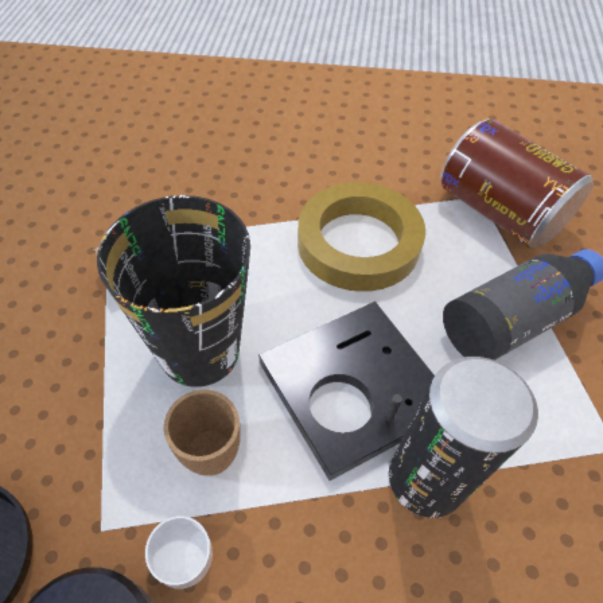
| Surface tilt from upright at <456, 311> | 0° |
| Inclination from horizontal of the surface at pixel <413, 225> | 0° |
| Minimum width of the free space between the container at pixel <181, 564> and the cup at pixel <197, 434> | 1 inch |
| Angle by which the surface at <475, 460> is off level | 90° |
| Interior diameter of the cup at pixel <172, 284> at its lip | 4 inches |
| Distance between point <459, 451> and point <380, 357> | 6 inches |
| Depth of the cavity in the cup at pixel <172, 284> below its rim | 5 inches |
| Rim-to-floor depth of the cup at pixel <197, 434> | 2 inches |
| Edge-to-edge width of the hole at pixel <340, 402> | 2 inches |
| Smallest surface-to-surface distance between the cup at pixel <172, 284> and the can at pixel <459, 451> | 5 inches |
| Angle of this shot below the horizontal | 54° |
